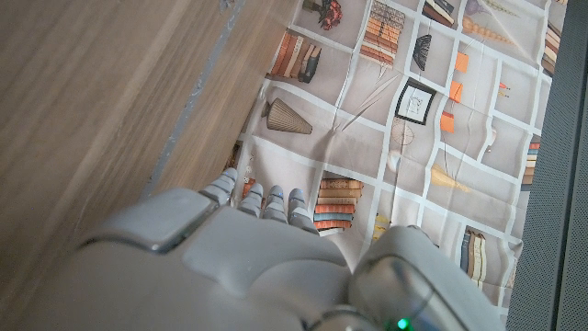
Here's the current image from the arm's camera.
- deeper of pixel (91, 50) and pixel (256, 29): pixel (256, 29)
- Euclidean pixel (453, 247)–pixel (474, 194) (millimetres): 159
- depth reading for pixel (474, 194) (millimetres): 599
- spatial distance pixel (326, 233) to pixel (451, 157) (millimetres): 413
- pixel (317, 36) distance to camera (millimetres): 571
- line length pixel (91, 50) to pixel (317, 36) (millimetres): 568
